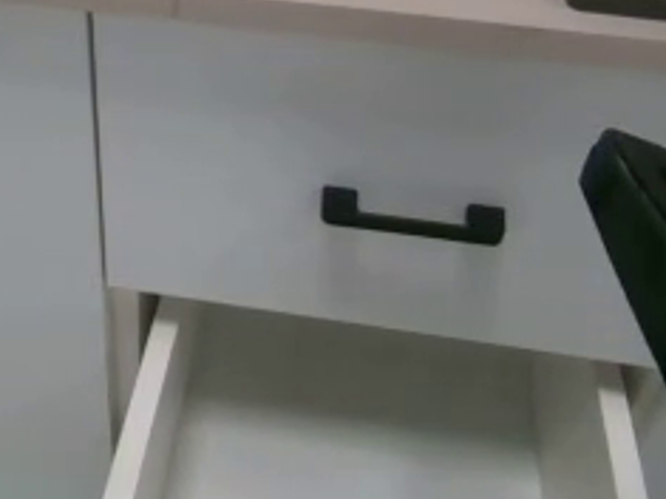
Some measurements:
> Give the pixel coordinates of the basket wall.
basket wall not visible
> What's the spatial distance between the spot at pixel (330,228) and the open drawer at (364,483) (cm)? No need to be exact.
27
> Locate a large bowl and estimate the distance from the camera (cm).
no large bowl visible
